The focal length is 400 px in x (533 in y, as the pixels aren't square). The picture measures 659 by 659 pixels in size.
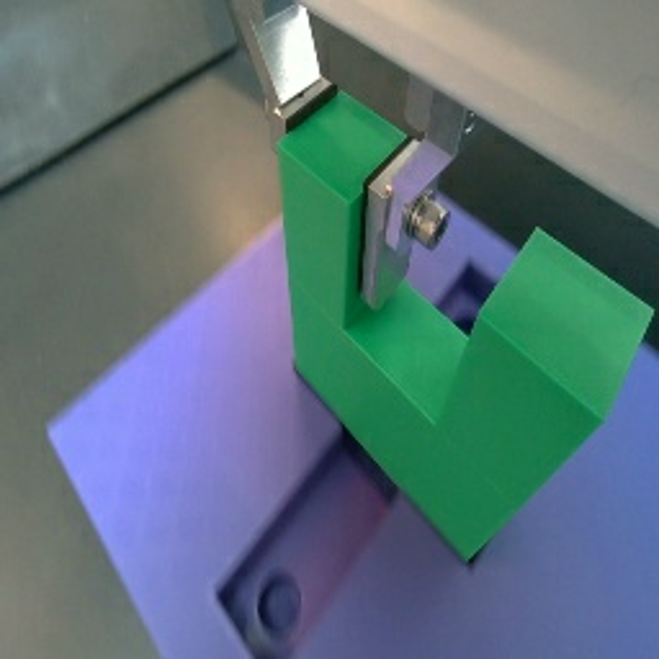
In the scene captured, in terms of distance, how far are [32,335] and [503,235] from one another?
34.3cm

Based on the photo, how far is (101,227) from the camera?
1.046 ft

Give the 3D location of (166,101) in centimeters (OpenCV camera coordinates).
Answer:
(-15.6, -17.0, 39.7)

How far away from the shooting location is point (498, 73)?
2.61 inches

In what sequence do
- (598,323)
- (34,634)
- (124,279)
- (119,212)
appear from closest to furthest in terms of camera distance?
(598,323)
(34,634)
(124,279)
(119,212)

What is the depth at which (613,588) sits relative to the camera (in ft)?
0.51

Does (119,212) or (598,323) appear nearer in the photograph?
(598,323)

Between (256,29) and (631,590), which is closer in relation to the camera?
(256,29)

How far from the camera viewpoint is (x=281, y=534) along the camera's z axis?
18.3 cm

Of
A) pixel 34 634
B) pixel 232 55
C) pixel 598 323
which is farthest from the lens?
pixel 232 55

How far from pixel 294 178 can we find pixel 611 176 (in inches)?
3.36

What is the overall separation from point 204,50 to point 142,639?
0.41 meters

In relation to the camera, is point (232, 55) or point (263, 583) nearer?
point (263, 583)

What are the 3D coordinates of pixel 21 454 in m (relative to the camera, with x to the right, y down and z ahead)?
(-0.178, 0.056, 0.235)

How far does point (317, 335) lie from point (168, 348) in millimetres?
85

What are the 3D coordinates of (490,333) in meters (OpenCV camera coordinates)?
(0.040, 0.001, 0.096)

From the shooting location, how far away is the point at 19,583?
205 millimetres

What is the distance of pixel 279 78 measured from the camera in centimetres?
12.4

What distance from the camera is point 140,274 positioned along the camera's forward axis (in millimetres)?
297

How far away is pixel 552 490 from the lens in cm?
17.2

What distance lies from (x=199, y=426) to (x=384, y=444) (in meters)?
0.09

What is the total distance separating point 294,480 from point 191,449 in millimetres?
48

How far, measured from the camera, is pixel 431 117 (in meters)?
0.11
